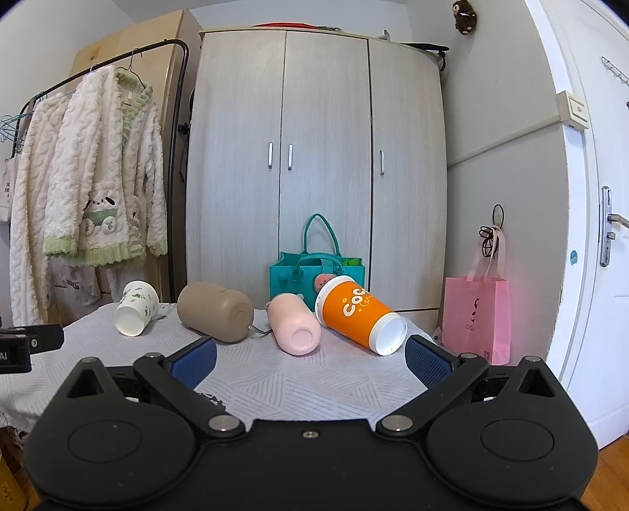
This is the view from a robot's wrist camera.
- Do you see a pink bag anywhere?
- yes
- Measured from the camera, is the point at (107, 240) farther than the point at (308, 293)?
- no
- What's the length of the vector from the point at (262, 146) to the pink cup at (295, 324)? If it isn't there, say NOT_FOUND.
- 83.7 cm
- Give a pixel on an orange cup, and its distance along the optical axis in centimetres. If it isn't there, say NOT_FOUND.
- (360, 315), 39.3 cm
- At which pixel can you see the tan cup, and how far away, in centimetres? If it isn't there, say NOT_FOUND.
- (214, 311), 38.1 cm
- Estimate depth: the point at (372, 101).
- 100.9 cm
